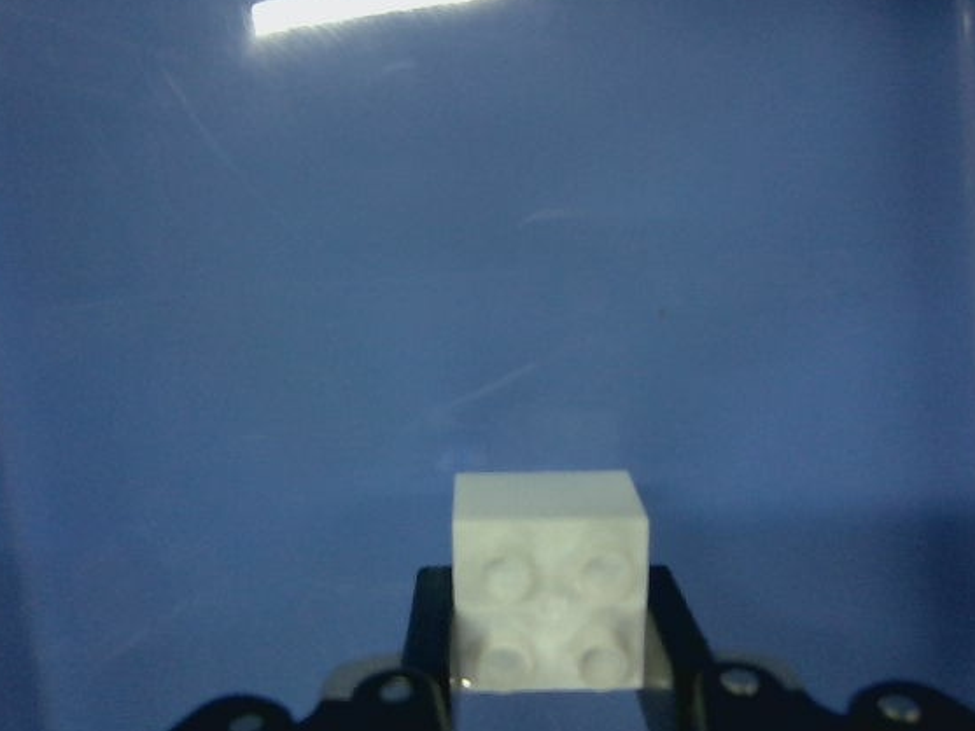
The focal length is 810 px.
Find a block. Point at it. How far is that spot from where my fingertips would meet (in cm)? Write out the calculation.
Where the fingertips would meet: pixel (543, 616), depth: about 16.0 cm
Block: pixel (552, 560), depth: about 13.2 cm
Forward = object depth - fingertip depth = 13.2 - 16.0 = -2.8 cm
Right of the fingertips: about -0.1 cm
Down from the fingertips: about -1.9 cm
Straight-line distance = sqrt(forward^2 + right^2 + down^2) = sqrt((-2.8)^2 + (-0.1)^2 + (-1.9)^2) = 3.4 cm
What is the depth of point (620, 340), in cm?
17.1
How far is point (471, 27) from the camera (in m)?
0.168
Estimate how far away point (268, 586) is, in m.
0.187
